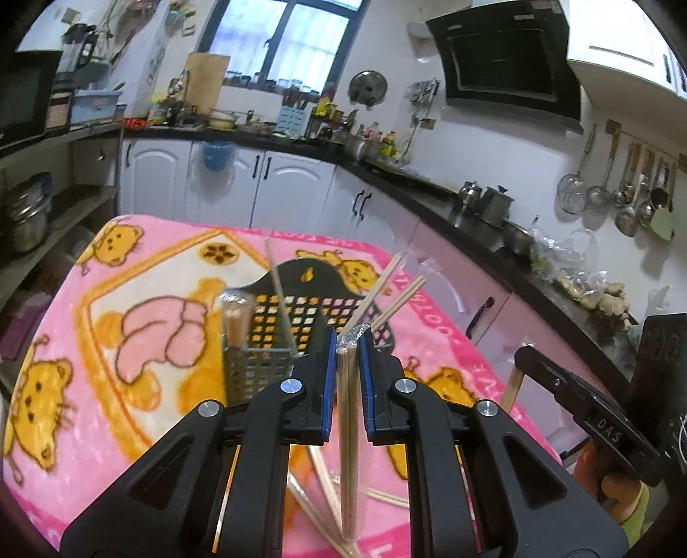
Q: between the spot at 297,247 and the spot at 445,419 which is further from camera
Reply in plain English.
A: It would be the spot at 297,247.
Q: between the spot at 493,473 and the spot at 560,190 which is further from camera
Reply in plain English.
A: It would be the spot at 560,190.
Q: between the spot at 275,422 and the spot at 161,370 which is further from camera
Reply in plain English.
A: It would be the spot at 161,370.
Q: Depth estimate for the spot at 533,158, please. I need it in centimetres. Reply in plain English.
A: 88.2cm or so.
Q: How far would I have to move to get from the spot at 297,247 to the spot at 275,422 in a straight line (centimetres)? Reply in plain English.
A: I'd say 61.4cm.
Q: Tell me the distance between the spot at 533,158 and the spot at 493,473. I need it in centimetres. Reply in plain English.
A: About 130.8cm.
